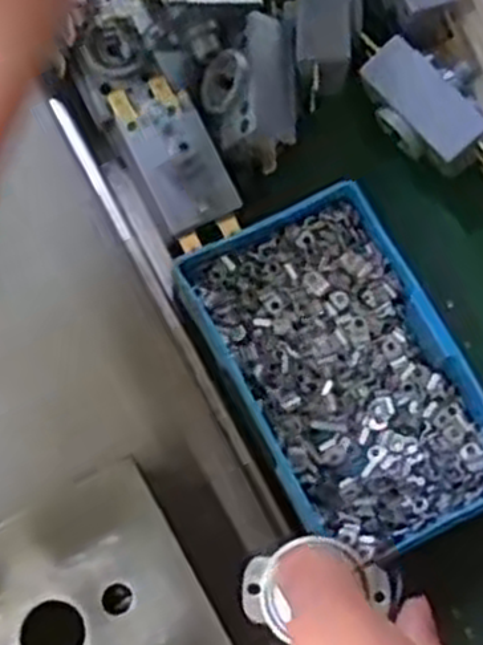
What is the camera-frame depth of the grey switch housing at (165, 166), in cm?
33.0
